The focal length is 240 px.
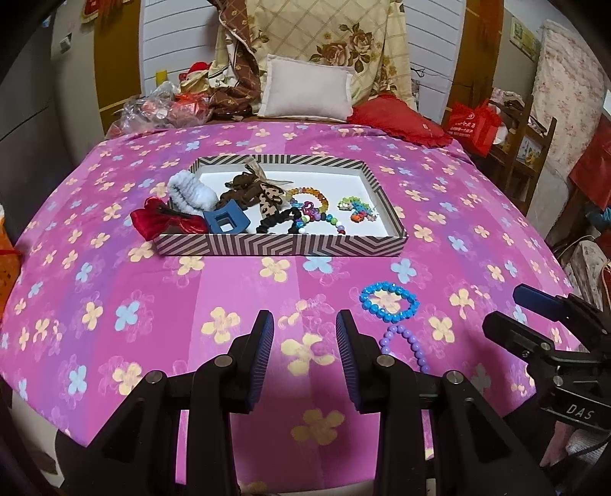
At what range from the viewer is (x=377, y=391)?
68 millimetres

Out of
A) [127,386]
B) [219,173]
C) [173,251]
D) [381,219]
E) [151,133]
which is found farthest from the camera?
[151,133]

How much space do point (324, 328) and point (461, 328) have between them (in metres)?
0.173

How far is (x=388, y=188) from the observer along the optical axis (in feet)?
1.440

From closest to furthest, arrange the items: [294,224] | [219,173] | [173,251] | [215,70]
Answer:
[173,251]
[294,224]
[219,173]
[215,70]

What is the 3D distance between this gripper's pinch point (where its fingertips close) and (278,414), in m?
0.110

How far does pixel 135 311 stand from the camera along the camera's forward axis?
214 millimetres

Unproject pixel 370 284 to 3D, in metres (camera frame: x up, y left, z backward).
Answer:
(-0.033, -0.077, -0.273)

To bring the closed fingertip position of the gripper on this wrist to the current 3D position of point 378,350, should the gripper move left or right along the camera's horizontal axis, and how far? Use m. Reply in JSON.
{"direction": "right", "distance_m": 0.029}

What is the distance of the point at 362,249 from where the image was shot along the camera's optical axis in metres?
0.288

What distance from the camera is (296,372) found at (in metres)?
0.196

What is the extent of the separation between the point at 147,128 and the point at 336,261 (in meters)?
0.883

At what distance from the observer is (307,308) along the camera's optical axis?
0.244m

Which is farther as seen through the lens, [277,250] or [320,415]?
[277,250]

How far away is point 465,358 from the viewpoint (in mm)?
207

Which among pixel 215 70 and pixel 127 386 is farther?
pixel 215 70

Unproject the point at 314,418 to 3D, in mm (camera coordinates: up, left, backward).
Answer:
(-139, -7, -167)

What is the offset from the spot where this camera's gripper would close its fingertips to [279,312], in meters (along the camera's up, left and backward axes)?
(-0.023, 0.027, -0.107)

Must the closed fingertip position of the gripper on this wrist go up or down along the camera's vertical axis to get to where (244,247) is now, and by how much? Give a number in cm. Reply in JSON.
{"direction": "up", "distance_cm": 4.5}

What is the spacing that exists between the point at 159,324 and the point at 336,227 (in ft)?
0.859

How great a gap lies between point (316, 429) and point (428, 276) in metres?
0.236

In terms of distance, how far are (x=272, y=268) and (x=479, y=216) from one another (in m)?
0.467

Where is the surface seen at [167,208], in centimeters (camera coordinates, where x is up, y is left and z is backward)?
(6.3, 18.1, -26.3)

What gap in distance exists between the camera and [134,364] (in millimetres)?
173

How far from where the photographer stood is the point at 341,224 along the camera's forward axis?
1.076ft

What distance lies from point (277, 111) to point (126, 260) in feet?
2.776

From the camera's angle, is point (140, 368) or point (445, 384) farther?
point (140, 368)
